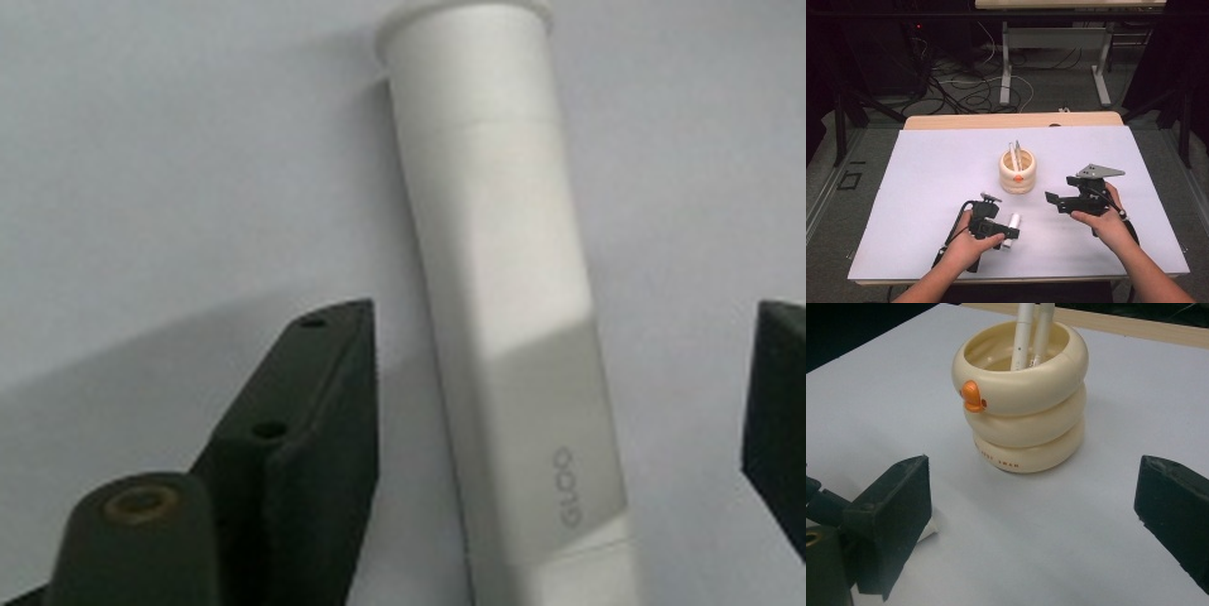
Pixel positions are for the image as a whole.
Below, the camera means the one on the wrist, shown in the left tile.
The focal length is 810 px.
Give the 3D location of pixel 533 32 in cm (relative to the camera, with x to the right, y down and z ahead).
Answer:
(1.9, -3.9, 11.6)

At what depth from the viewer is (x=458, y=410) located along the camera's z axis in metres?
0.114

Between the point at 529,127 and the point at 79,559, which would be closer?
the point at 79,559

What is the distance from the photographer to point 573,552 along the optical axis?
0.341 ft

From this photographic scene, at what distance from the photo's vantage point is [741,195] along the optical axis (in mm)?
151

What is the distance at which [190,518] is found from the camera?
0.068 metres

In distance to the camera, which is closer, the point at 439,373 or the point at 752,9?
the point at 439,373

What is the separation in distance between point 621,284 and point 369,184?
47mm

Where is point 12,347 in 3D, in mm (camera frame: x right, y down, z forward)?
(-49, 6, 110)

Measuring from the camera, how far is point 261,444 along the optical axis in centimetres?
7.3

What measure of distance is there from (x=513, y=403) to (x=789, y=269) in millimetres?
79

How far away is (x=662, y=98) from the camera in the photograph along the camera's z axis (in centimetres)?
15.0

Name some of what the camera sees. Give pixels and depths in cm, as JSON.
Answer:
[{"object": "tube", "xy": [521, 358], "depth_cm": 10.7}]

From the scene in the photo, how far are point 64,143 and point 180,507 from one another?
0.066 meters

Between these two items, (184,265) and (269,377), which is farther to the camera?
(184,265)

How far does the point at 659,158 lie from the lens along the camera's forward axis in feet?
0.482

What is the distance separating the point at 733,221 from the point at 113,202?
10.7 centimetres

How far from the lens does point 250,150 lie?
124mm
